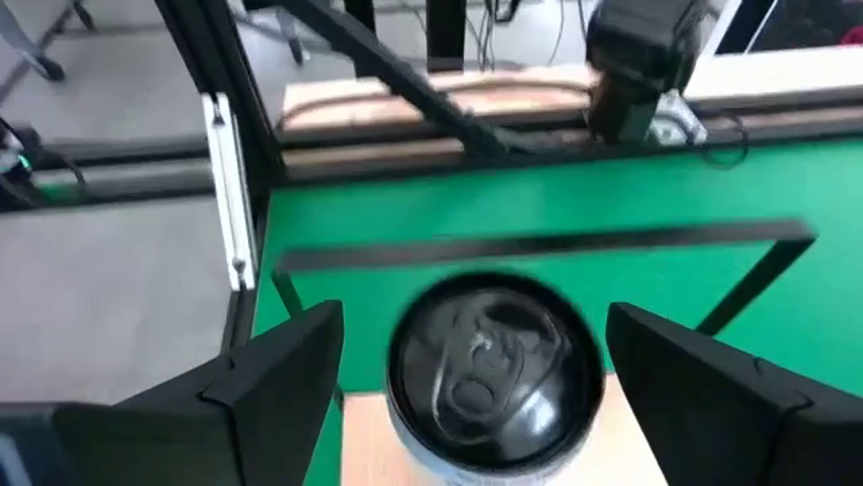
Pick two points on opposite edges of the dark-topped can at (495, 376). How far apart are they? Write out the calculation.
Physical size ≈ 5.4 cm
Edges: (387, 376), (602, 376)
Size in pixels = 602 − 387 = 215 px
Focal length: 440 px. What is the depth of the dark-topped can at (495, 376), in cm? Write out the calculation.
Distance from the camera = focal length × physical size ÷ size in pixels = 440 × 5.4 ÷ 215 = 11.1 cm
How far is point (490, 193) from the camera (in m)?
0.427
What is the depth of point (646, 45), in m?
0.361
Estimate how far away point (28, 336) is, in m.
1.189
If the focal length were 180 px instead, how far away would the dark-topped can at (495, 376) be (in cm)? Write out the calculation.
Distance from the camera = focal length × physical size ÷ size in pixels = 180 × 5.4 ÷ 215 = 4.5 cm
